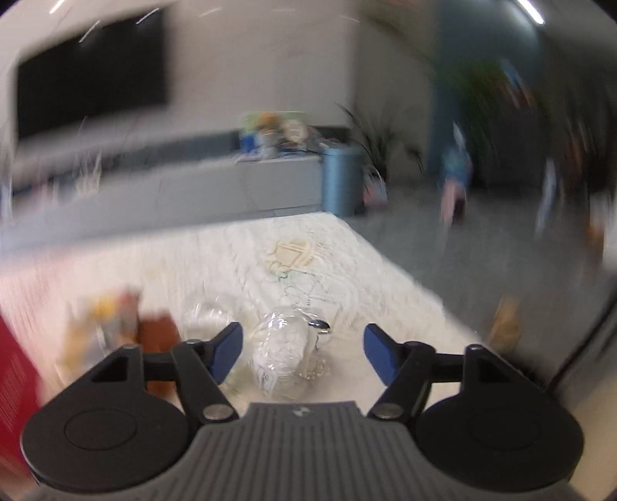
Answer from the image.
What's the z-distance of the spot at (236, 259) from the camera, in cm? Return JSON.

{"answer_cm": 40.8}

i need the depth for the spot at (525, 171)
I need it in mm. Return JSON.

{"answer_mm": 2151}

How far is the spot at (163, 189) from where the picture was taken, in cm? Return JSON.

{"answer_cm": 143.9}

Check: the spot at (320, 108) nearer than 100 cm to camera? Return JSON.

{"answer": false}

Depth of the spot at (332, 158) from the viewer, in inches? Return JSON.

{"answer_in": 58.6}

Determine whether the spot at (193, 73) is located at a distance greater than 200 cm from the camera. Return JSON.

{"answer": false}

